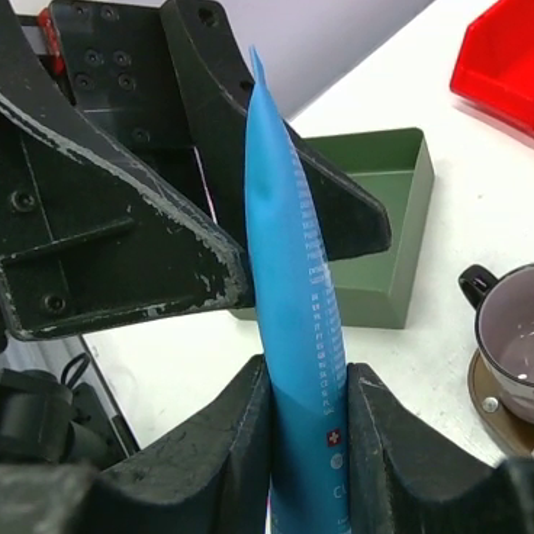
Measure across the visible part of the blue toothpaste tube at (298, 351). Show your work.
Actual size ≈ 1.7 cm
Endpoints: (266, 354), (343, 348)
Apparent size = √((343 - 266)² + (354 - 348)²) = 77 px
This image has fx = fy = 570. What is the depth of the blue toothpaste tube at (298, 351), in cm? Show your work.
Distance from the camera = focal length × actual size / apparent size = 570 × 1.7 / 77 = 12.6 cm
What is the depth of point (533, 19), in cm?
61.7
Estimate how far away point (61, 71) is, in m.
0.17
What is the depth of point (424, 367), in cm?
49.3
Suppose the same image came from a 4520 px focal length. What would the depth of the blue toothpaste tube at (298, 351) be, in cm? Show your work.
Distance from the camera = focal length × actual size / apparent size = 4520 × 1.7 / 77 = 99.8 cm
